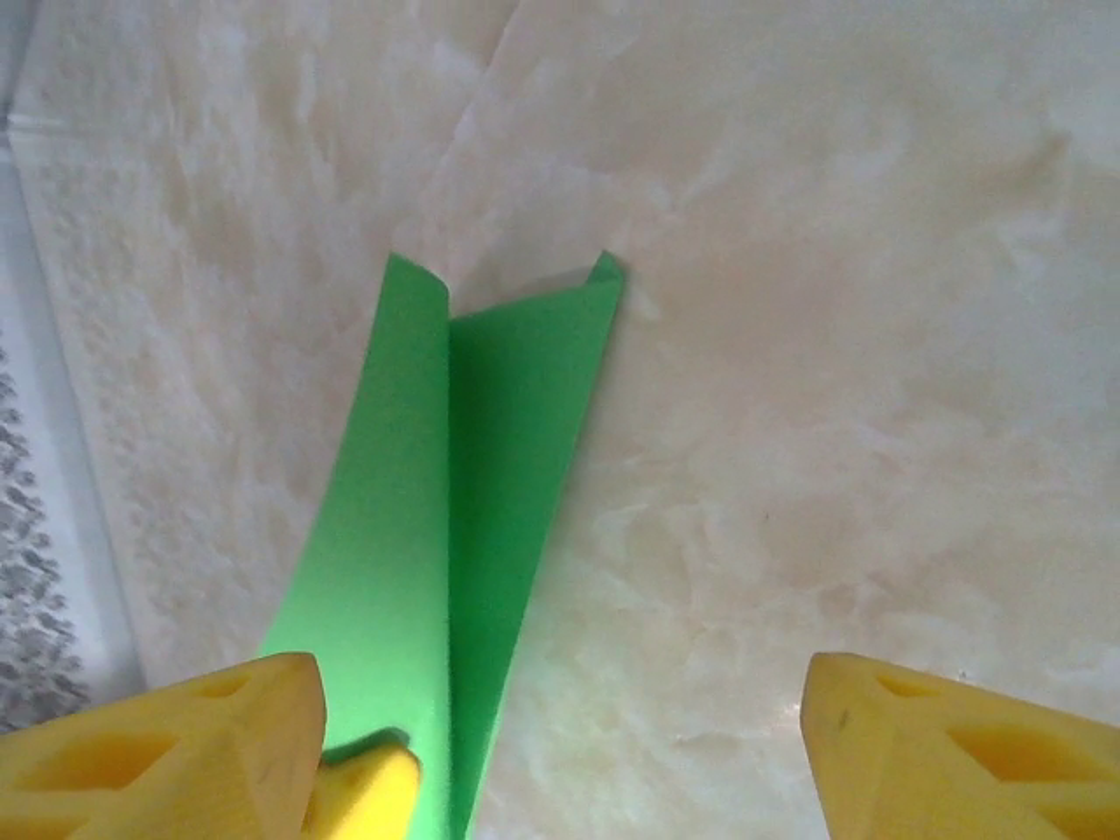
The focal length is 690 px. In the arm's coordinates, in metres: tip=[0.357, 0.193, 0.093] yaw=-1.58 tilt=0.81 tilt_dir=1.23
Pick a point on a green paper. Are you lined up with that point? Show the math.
Green paper: pixel (406, 599)
Where the gripper would land if it went straight down: (827, 530)
Offset right in the image ≈ -0.087 m
Offset up in the image ≈ -0.027 m
Image right, in the arm's axes = (cos(yaw), sin(yaw)) = (cos(-1.58), sin(-1.58)) = (-0.009, -1.000)
Image up, in the arm's axes = (-sin(yaw), cos(yaw)) = (1.000, -0.009)
Move = offset right × image right + offset up × image up = -0.087 × (-0.009, -1.000) + (-0.027) × (1.000, -0.009) = (-0.026, 0.087) m
Goal = tip + move = (0.357, 0.193) + (-0.026, 0.087) = (0.331, 0.280) m
Length of the move = √((-0.026)² + 0.087²) = 0.091 m
Lined up (within 0.02 m)? 0.091 ≥ 0.02, so no
